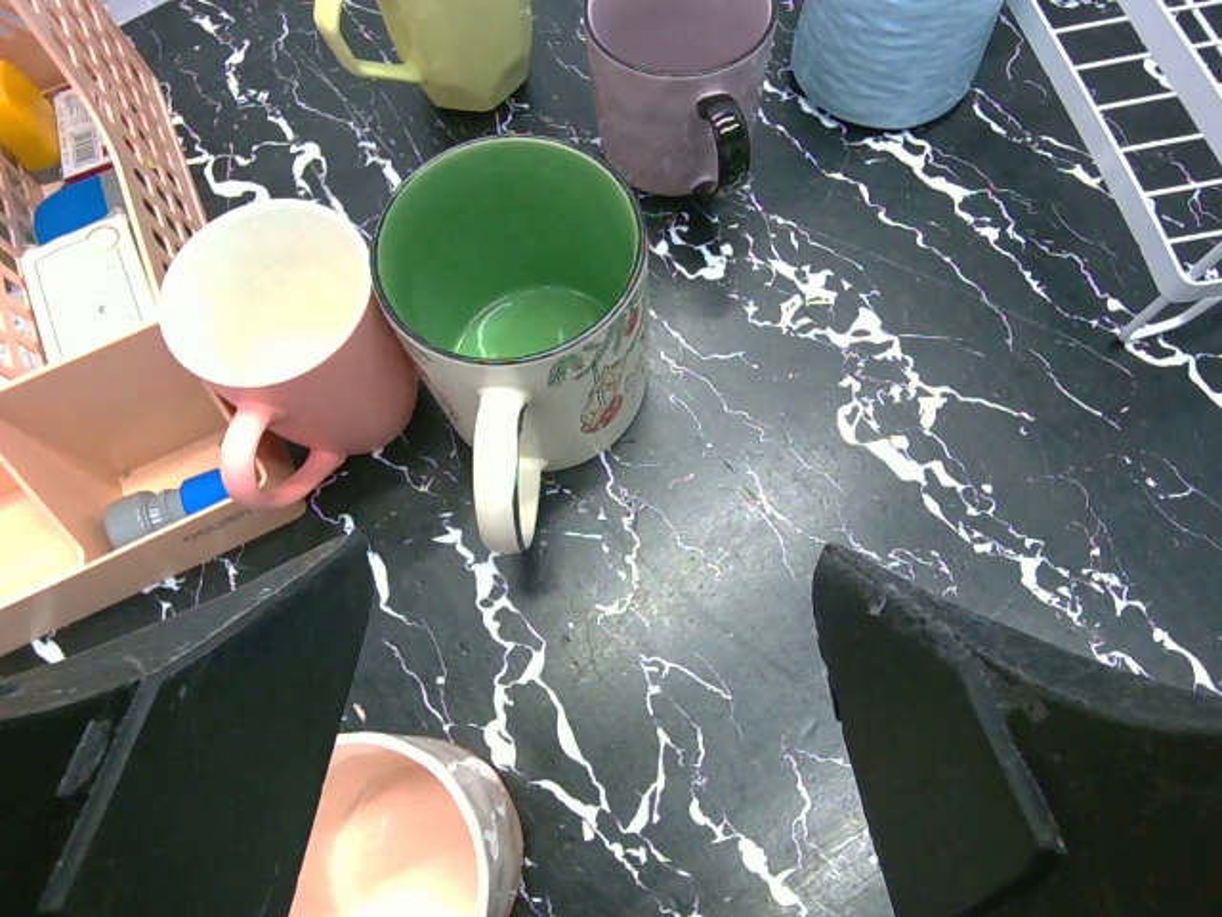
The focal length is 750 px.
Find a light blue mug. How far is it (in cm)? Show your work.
Position in the image: (888, 65)
Opposite edges: (793, 64), (978, 64)
Size in the image = 978 - 793 = 185 px
Real size ≈ 9.6 cm
Distance = focal length · real size / size in the image = 750 · 9.6 / 185 = 38.9 cm
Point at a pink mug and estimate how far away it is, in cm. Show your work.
Position in the image: (270, 314)
Opposite edges: (231, 211), (337, 465)
Size in the image = √((337 - 231)² + (465 - 211)²) = 275 px
Real size ≈ 11.4 cm
Distance = focal length · real size / size in the image = 750 · 11.4 / 275 = 31.1 cm
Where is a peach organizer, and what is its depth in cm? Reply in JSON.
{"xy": [104, 425], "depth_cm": 33.0}
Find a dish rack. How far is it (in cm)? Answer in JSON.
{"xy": [1135, 65], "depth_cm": 41.8}
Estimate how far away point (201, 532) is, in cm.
32.7
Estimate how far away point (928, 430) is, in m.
0.351
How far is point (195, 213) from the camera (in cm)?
41.1
